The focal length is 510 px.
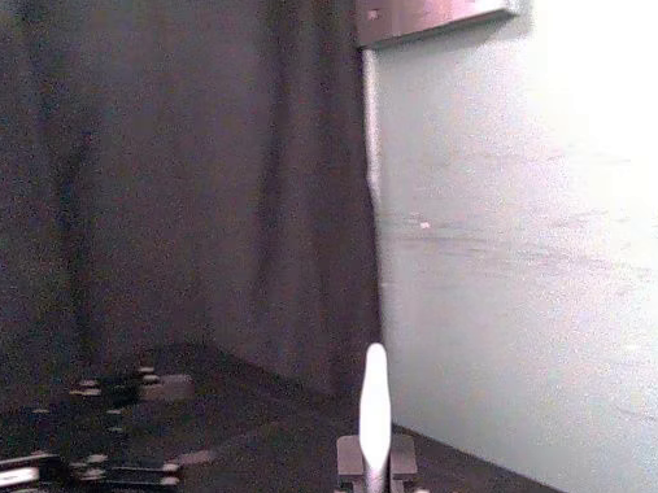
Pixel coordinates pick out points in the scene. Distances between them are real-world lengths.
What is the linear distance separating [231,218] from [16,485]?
577 mm

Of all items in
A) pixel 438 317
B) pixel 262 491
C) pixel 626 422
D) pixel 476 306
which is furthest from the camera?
pixel 438 317

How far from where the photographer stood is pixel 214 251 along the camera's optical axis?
84.0 centimetres

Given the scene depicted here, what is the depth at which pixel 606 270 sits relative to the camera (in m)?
0.65

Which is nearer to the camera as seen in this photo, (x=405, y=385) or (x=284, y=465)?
(x=284, y=465)

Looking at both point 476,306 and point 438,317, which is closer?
point 476,306

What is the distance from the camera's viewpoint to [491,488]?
1.388ft

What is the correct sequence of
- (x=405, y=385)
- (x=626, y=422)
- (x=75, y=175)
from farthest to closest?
(x=405, y=385) → (x=75, y=175) → (x=626, y=422)

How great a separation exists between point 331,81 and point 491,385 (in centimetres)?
55.4

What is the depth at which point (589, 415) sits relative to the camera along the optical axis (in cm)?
68.8

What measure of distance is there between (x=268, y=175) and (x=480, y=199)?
13.39 inches

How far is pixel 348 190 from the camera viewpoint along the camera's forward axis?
2.857 ft

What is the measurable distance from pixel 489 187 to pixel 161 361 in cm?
55.3

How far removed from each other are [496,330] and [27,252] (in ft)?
2.23

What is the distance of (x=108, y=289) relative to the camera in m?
0.77

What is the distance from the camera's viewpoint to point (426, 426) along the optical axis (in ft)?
2.92

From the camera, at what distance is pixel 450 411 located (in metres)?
0.85

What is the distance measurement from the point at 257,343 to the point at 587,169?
576 mm

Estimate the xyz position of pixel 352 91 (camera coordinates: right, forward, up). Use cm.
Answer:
(3.9, 85.4, 25.7)

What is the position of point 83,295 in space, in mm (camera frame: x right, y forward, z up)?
(-359, 750, -72)

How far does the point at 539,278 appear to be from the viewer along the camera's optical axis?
715mm

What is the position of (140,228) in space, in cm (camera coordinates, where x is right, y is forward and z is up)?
(-28.5, 78.1, 2.6)

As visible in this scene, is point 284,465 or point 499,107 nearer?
point 284,465
